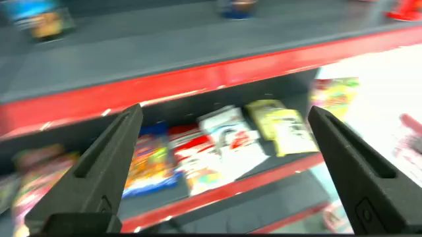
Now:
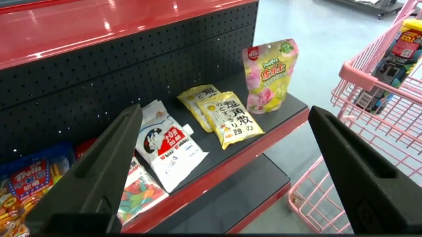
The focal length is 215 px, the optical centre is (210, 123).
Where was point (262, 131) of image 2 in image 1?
[317, 150]
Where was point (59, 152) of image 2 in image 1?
[158, 131]
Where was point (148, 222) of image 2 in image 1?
[215, 197]
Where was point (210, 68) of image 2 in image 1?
[279, 86]
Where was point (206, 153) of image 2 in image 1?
[268, 156]
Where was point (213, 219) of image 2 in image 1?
[253, 213]
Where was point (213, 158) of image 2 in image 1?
[271, 161]
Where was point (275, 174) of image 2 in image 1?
[317, 190]
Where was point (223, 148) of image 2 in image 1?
[280, 155]
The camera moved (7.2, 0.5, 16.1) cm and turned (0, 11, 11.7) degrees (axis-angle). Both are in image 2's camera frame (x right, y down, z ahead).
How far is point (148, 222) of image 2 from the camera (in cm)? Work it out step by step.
Same point in image 1: (215, 197)
Lens distortion: small
Without the rotation = (215, 197) rotated by (0, -11, -11.7) degrees = (189, 199)
Shift in x = 189 - 148 = 41 px
Pixels from centre = 189 - 210 = -21 px
Depth = (focal length * move right - pixels from centre * move ahead) / shift = (215 * 7.2 - (-21) * 16.1) / 41 = (1548 - (-338.1)) / 41 = 1886.1 / 41 = 46.0 cm
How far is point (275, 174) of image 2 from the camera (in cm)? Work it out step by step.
Same point in image 1: (317, 190)
Lens distortion: small
Without the rotation = (317, 190) rotated by (0, -11, -11.7) degrees = (280, 168)
Shift in y = 168 - 174 = -6 px, too small to triangulate
Depth ~ 92.4 cm
